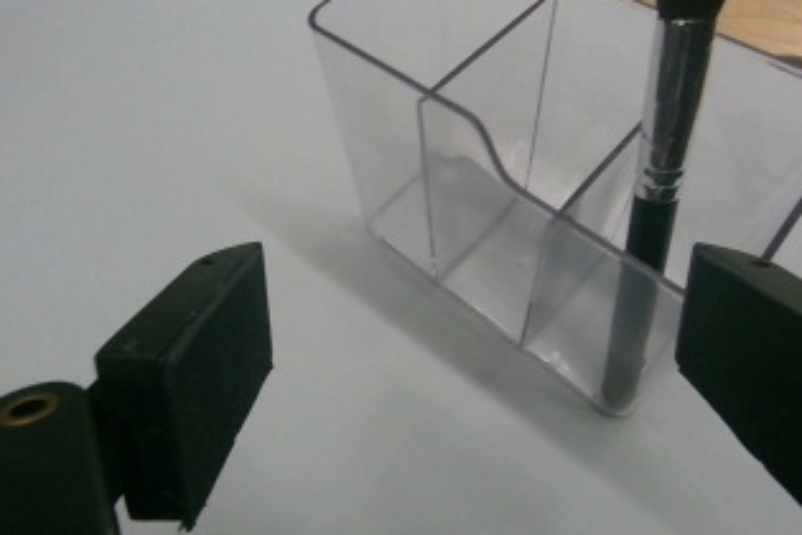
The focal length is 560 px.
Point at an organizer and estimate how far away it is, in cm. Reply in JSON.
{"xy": [485, 54], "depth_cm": 14.7}
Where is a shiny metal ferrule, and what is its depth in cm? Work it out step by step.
Pixel: (683, 36)
Edges: (654, 198), (687, 20)
Apparent size = sqrt((687 - 654)^2 + (198 - 20)^2) = 181 px
Physical size ≈ 4.4 cm
Depth = focal length * physical size / apparent size = 560 * 4.4 / 181 = 13.6 cm
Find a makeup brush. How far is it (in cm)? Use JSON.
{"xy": [670, 100], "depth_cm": 13.5}
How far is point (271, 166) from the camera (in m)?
0.257
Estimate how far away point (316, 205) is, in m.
0.244
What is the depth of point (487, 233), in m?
0.157
